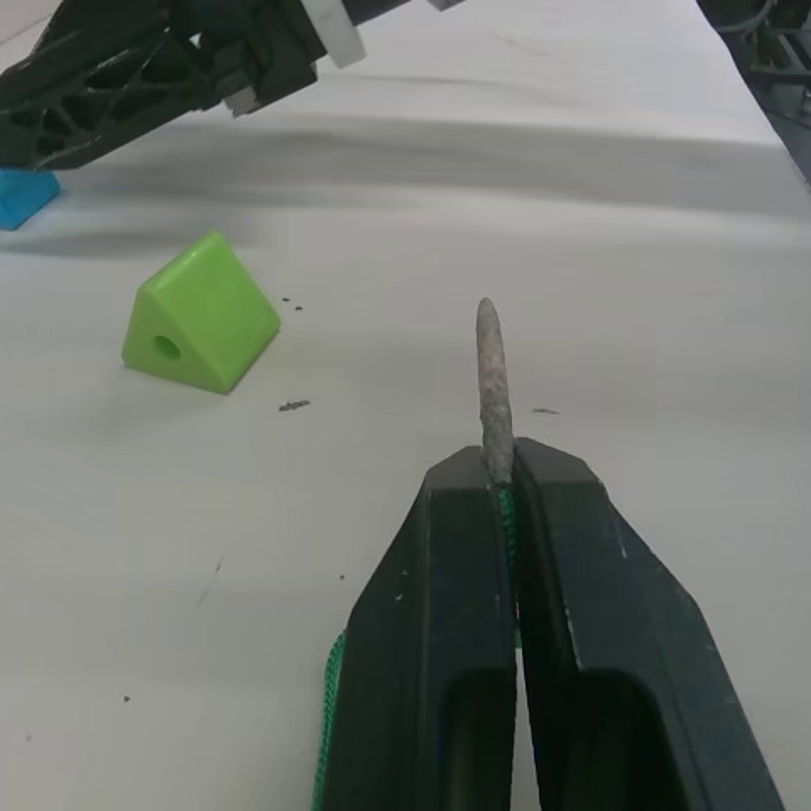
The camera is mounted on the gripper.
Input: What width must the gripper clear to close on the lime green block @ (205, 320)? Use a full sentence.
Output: For the lime green block @ (205, 320), the width is 3.6 cm.
